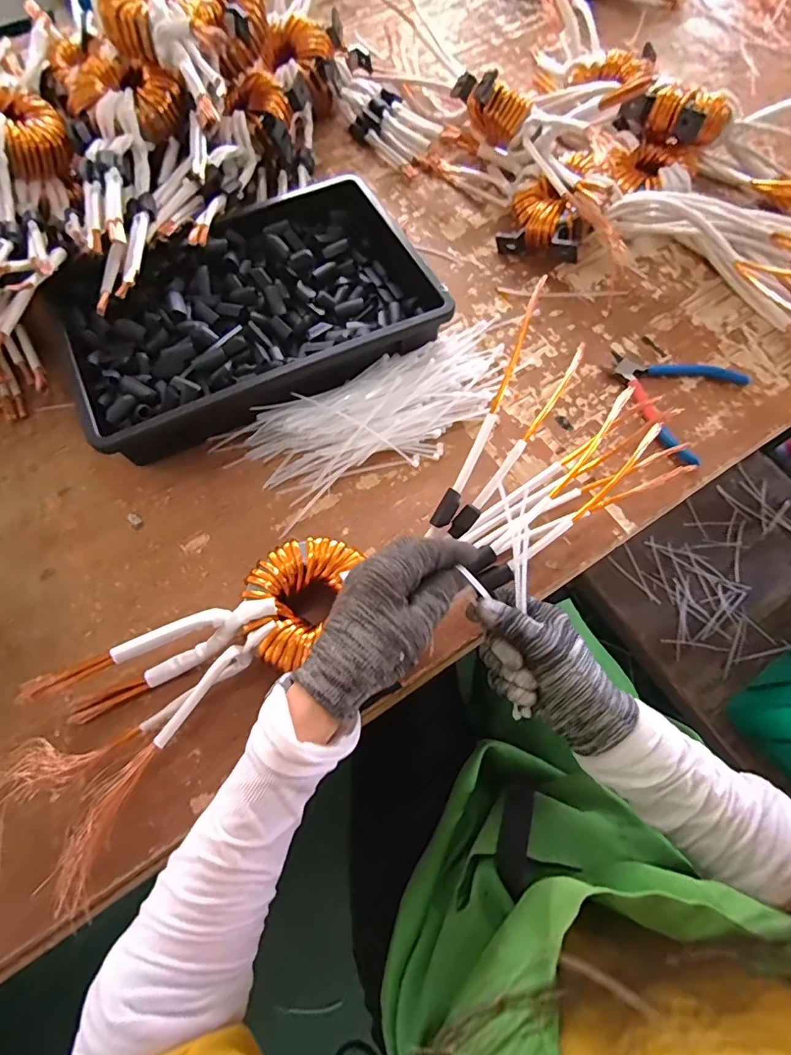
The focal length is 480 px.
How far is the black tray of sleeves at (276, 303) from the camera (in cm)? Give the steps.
Opposite edges: (72, 388), (435, 274)
Actual size parallel to the image plane ~ 41.3 cm
Size in pixels = sqrt((435 - 72)**2 + (388 - 274)**2) = 380 px
Distance = focal length * actual size / size in pixels = 480 * 41.3 / 380 = 52.2 cm
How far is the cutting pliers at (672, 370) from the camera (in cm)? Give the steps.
Opposite edges: (615, 378), (750, 378)
Actual size parallel to the image plane ~ 14.5 cm
Size in pixels = 750 - 615 = 135 px
Distance = focal length * actual size / size in pixels = 480 * 14.5 / 135 = 51.6 cm
